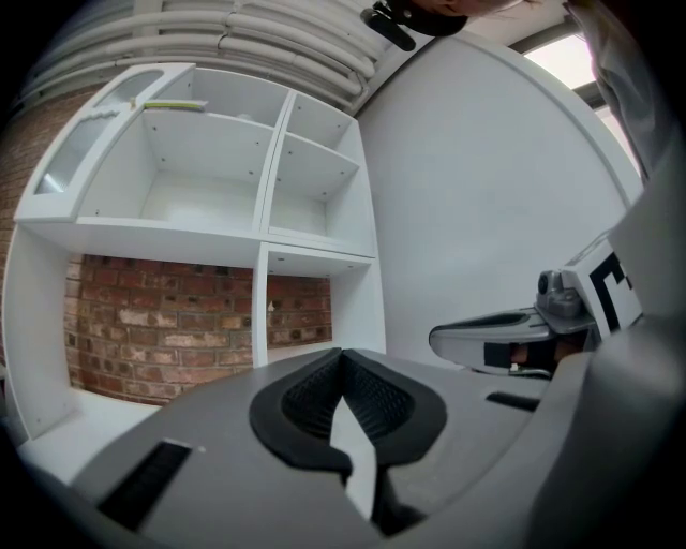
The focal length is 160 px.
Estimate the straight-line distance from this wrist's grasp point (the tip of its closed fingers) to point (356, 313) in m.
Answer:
0.347

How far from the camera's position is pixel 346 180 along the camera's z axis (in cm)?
53.6

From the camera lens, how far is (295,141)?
36.8 centimetres

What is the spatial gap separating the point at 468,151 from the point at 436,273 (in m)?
0.529

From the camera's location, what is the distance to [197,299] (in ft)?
1.334

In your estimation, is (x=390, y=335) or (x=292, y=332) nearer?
(x=292, y=332)

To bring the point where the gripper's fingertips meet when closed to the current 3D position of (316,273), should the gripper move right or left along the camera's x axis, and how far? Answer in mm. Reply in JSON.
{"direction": "left", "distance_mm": 93}

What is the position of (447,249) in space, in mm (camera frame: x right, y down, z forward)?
(403, -91, 562)

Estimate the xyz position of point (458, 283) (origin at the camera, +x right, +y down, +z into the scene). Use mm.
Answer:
(419, 40, 519)

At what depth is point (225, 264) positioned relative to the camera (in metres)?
0.406

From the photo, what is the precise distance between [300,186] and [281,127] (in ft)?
0.740

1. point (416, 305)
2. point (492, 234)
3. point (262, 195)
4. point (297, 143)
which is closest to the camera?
point (262, 195)

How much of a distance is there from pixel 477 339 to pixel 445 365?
0.614m

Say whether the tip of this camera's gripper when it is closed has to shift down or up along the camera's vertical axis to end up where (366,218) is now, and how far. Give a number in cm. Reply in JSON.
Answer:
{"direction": "up", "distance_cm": 20.8}

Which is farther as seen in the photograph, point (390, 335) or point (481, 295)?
point (390, 335)

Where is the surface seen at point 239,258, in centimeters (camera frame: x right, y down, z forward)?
(-26.3, -3.5, 37.0)

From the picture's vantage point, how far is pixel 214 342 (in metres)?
0.411

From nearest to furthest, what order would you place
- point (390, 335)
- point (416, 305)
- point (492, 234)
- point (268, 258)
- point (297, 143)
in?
point (268, 258) → point (297, 143) → point (492, 234) → point (416, 305) → point (390, 335)

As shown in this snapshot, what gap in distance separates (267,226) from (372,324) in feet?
1.072

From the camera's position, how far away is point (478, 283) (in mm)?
458

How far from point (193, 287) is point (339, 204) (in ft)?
1.885

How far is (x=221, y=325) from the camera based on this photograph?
43.4cm

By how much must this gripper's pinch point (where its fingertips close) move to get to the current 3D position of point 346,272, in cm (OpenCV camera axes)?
(0.3, -5.3, 39.4)

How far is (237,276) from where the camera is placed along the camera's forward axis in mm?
492

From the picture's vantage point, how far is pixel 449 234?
55.5 cm

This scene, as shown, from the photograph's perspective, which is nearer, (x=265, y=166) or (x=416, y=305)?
(x=265, y=166)

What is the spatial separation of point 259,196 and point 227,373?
53.7 cm
